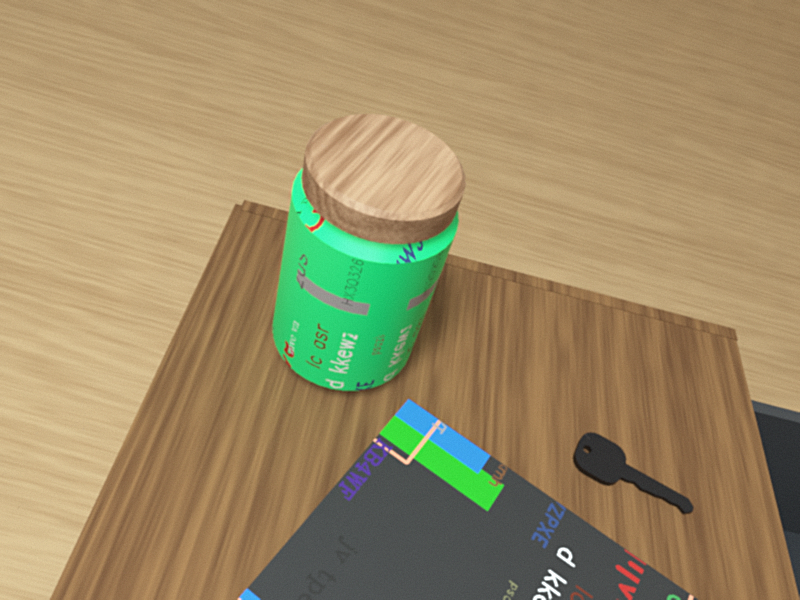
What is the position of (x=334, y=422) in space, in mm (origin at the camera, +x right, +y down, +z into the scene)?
(-28, 51, 304)

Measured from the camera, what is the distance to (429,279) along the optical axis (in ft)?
0.896

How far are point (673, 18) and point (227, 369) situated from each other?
1.459 meters

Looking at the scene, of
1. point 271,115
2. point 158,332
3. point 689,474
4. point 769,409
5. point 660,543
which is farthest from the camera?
point 271,115

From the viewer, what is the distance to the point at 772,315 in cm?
91.5

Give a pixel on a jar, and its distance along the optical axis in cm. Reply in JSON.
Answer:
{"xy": [364, 248], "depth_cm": 25.1}

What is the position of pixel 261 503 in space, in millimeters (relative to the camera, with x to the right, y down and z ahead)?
(-52, 77, 274)

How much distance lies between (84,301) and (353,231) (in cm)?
53.6

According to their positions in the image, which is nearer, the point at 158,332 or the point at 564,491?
the point at 564,491

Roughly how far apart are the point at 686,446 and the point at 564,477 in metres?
0.069

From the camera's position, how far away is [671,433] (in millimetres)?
341

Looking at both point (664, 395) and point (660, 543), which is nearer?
point (660, 543)

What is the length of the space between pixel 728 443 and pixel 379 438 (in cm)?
17.6

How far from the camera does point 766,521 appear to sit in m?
0.320

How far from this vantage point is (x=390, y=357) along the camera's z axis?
301mm

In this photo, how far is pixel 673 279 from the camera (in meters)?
0.919

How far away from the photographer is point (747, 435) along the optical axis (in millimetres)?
351

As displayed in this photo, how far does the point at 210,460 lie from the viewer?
0.281m
